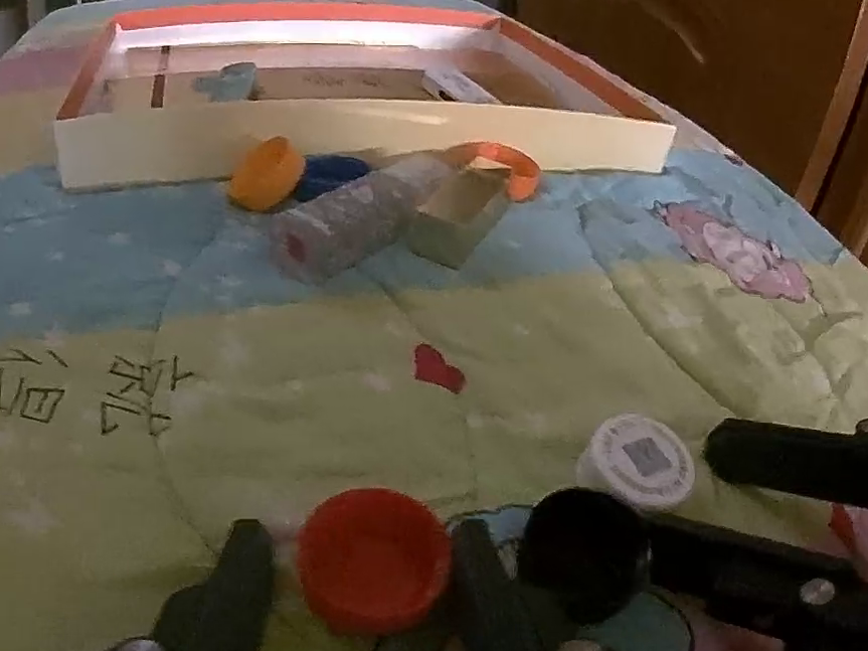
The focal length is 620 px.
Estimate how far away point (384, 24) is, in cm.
40.9
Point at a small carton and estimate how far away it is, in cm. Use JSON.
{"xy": [457, 218], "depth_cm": 20.5}
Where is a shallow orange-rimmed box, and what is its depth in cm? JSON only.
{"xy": [361, 148], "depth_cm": 24.8}
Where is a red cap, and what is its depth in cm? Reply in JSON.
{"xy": [371, 560], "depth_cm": 11.5}
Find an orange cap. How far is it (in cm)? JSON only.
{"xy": [266, 170], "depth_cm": 22.0}
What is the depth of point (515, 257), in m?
0.218
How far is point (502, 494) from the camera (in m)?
0.144
